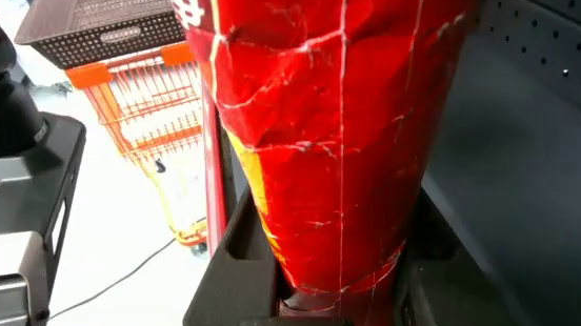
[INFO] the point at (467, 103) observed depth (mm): 309
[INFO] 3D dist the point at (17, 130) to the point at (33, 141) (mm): 22
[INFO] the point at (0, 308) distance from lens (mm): 324
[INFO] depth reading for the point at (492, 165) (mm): 254
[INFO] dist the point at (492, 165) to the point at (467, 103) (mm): 79
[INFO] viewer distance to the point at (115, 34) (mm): 686
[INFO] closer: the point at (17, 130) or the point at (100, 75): point at (17, 130)
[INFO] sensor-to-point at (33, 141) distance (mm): 435
